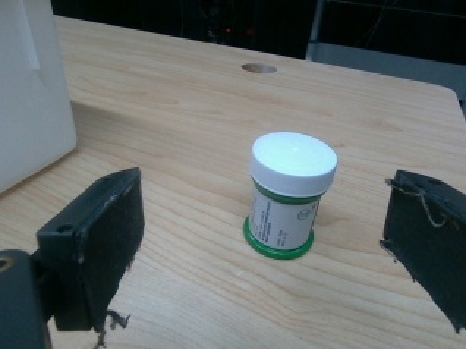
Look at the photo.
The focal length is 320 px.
**Question:** How wide do my fingers need to spread to hold the white lid? Report lengths in centimeters. Roughly is fine. Write numbers in words.
**Answer:** Four centimetres

